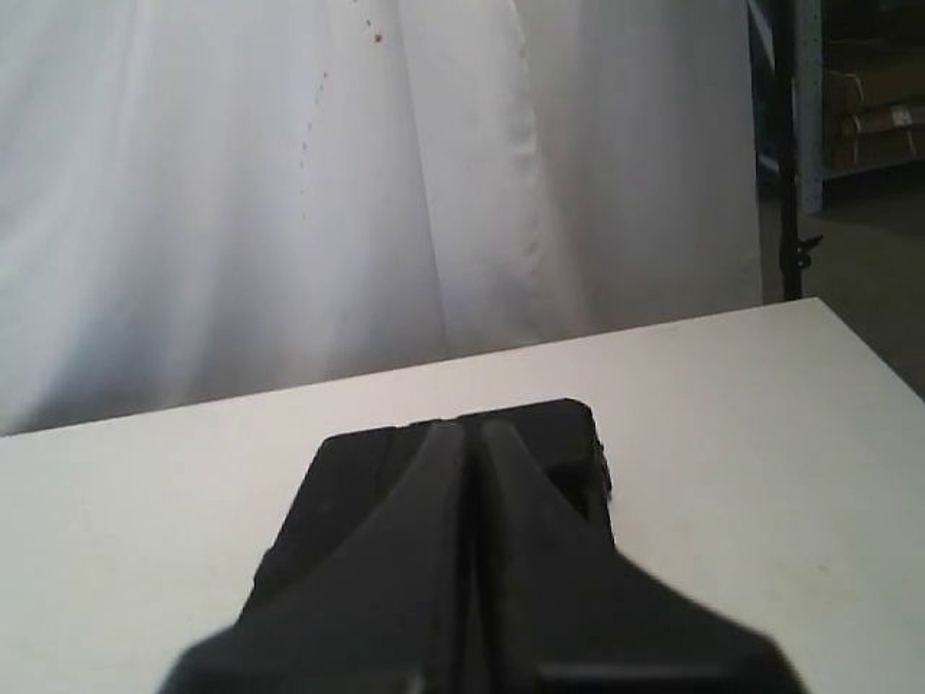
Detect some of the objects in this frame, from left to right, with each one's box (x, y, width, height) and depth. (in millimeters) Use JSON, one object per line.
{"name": "white curtain", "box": [0, 0, 760, 432], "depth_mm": 842}
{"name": "black case", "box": [243, 399, 368, 215], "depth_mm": 528}
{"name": "cardboard box", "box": [824, 40, 101, 79], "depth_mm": 2422}
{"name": "cardboard box", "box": [825, 129, 100, 42], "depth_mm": 2559}
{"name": "cardboard box", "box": [840, 98, 85, 41], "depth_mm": 2469}

